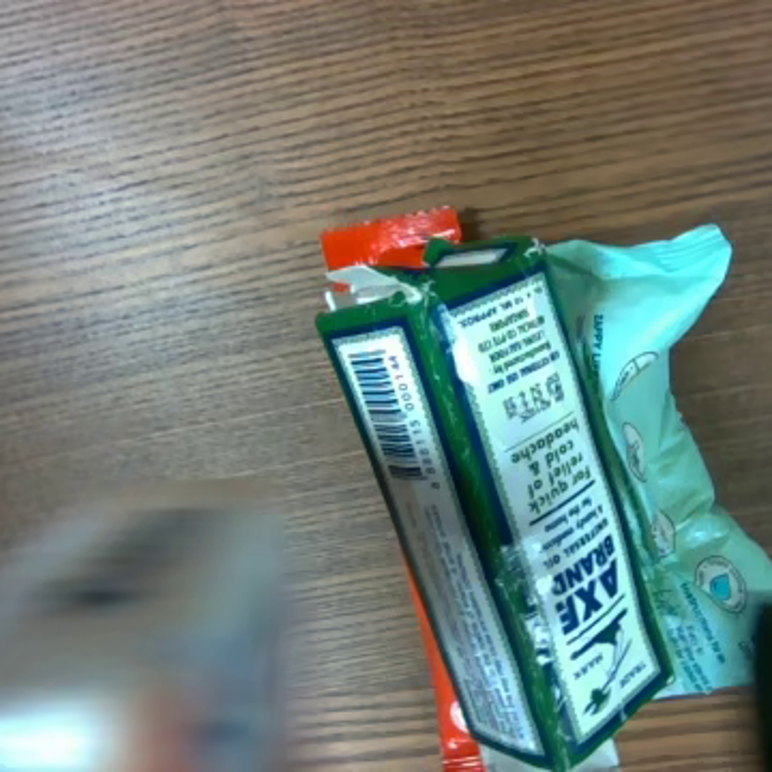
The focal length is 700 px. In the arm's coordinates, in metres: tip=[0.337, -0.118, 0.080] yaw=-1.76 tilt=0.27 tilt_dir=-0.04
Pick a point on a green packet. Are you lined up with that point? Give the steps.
Green packet: at (494, 457)
Going straight down, the gripper lands at: (456, 553)
Gap right in the image ≈ 0.006 m
Gap up in the image ≈ 0.017 m
Image right, in the arm's axes = (cos(yaw), sin(yaw)) = (cos(-1.76), sin(-1.76)) = (-0.188, -0.982)
Image up, in the arm's axes = (-sin(yaw), cos(yaw)) = (0.982, -0.188)
Move = gap right × image right + gap up × image up = 0.006 × (-0.188, -0.982) + 0.017 × (0.982, -0.188) = (0.016, -0.009) m
New position = tip + move = (0.337, -0.118) + (0.016, -0.009) = (0.353, -0.127) m
Distance to move = √(0.016² + (-0.009)²) = 0.018 m
Lined up (within 0.02 m)? 0.018 < 0.02, so yes
